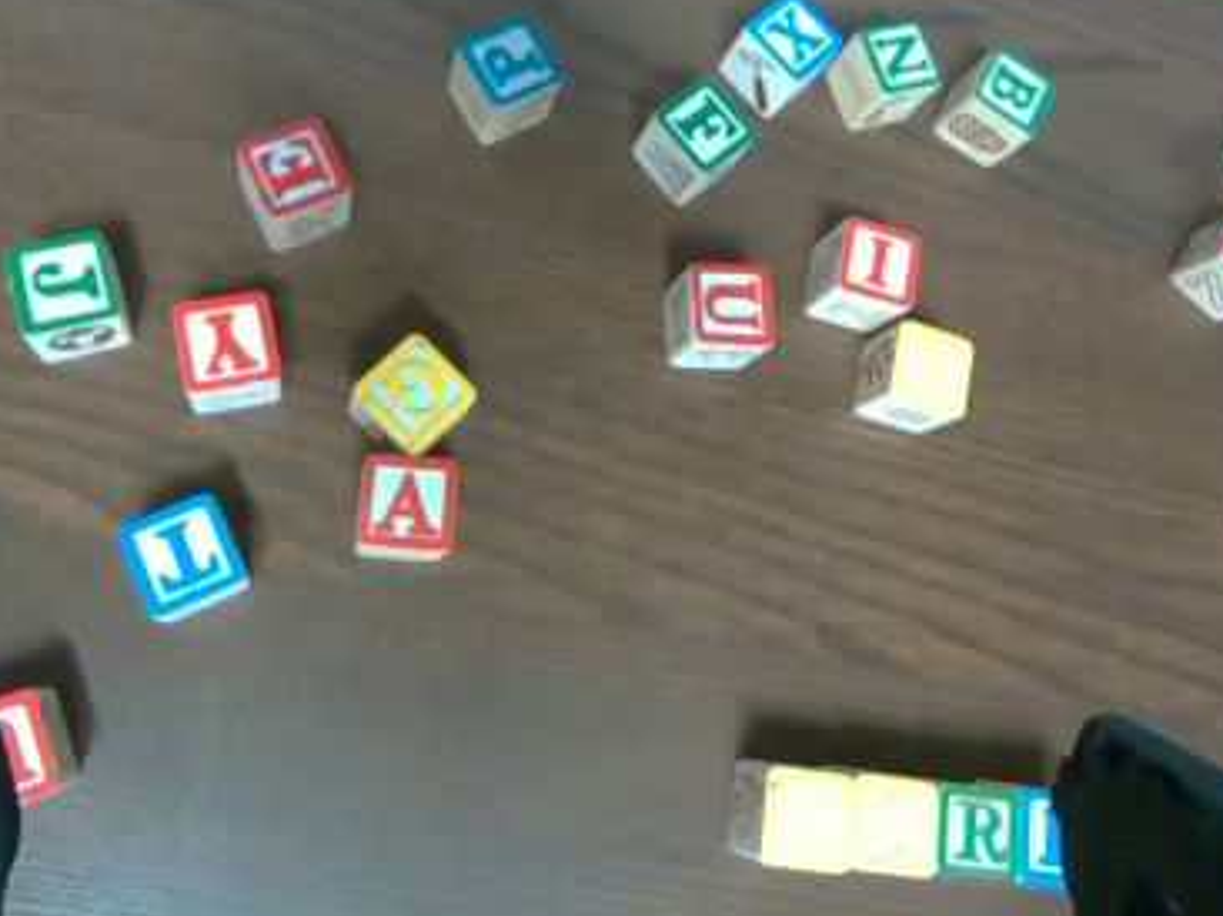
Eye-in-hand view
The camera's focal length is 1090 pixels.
the blue block at (175, 543) grasp width:
3.0 cm
dist the blue block at (175, 543) to the plain yellow-faced cube at (897, 800):
24.6 cm
the blue block at (175, 543) camera distance:
33.0 cm
